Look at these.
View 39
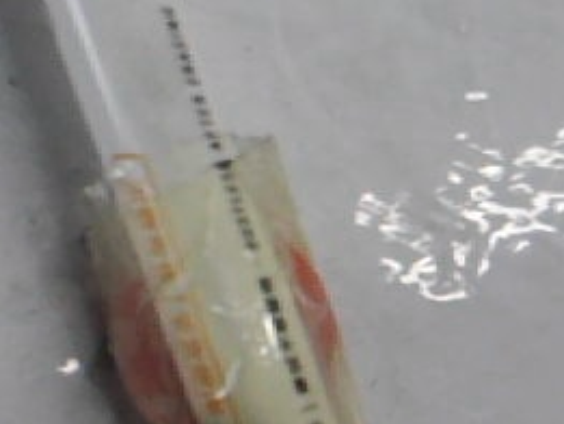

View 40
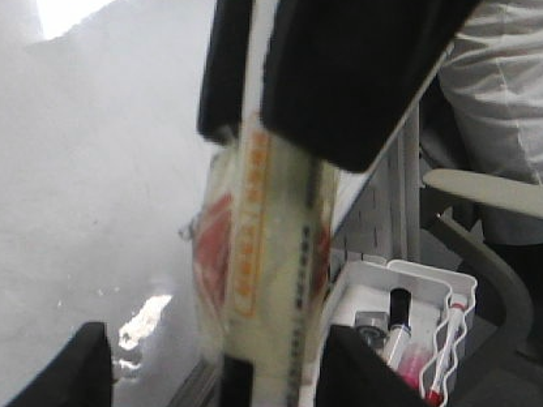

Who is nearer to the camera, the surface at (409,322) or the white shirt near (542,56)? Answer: the surface at (409,322)
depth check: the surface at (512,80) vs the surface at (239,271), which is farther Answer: the surface at (512,80)
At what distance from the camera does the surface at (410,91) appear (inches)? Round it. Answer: 4in
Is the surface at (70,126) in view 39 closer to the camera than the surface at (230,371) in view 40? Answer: no
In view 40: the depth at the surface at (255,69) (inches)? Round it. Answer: 4in
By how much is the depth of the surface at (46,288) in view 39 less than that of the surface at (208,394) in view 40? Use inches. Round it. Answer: 4in
